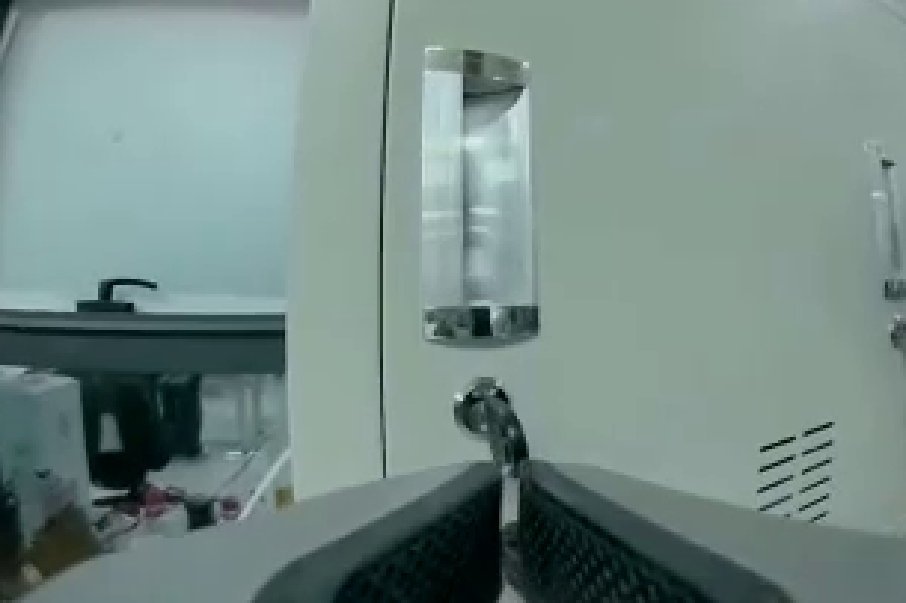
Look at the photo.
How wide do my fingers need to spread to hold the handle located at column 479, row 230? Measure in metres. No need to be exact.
Maybe 0.04 metres.

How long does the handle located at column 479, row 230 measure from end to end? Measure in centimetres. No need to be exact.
I make the handle located at column 479, row 230 about 11 centimetres.

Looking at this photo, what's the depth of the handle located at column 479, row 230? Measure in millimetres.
Roughly 162 millimetres.

